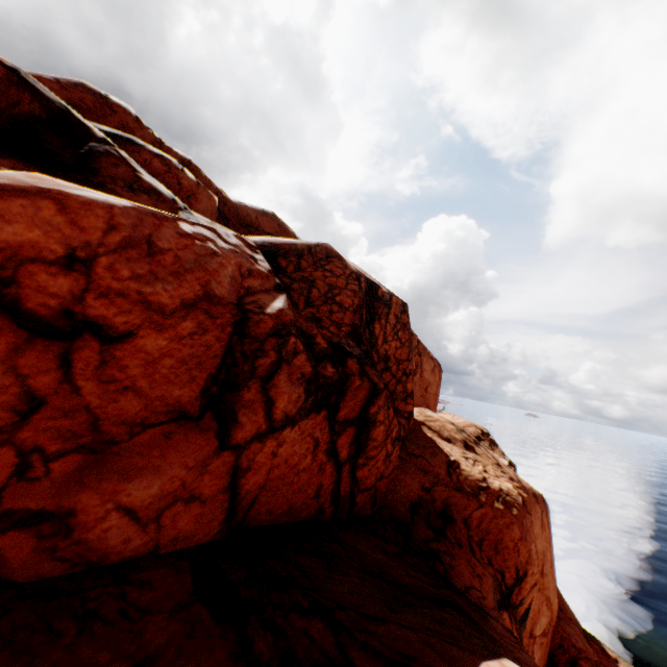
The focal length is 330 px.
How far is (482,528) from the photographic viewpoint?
12.0 m

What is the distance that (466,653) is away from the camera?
4.55 metres

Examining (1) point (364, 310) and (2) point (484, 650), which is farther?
(1) point (364, 310)

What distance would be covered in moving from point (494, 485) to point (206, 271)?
1344 cm

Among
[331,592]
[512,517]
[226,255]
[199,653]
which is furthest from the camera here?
[512,517]

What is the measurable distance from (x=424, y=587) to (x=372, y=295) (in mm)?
8208

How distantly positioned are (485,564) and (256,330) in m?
11.5

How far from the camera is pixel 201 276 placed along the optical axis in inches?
267

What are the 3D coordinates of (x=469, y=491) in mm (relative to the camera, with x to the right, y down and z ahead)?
(5133, 5959, 12586)

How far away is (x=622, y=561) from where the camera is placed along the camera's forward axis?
45031 mm

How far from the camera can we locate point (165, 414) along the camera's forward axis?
611 centimetres

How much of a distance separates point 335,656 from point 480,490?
34.1ft

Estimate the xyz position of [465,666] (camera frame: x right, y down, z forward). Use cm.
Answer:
(172, 435, 436)

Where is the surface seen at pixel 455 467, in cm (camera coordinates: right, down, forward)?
(491, 537, 1337)

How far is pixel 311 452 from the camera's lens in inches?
316

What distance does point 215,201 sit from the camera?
1978 cm

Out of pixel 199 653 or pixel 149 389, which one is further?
pixel 149 389

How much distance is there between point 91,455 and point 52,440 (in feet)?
1.88

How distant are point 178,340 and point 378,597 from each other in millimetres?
5771

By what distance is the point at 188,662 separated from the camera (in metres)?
4.00

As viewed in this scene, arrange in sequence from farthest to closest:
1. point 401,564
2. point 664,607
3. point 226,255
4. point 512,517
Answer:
point 664,607, point 512,517, point 401,564, point 226,255

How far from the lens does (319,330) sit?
8867 mm
